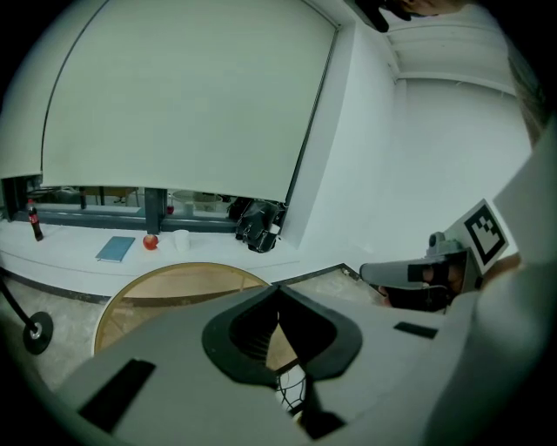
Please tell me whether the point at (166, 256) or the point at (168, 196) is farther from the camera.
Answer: The point at (168, 196).
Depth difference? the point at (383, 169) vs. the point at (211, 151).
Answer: 604 mm.
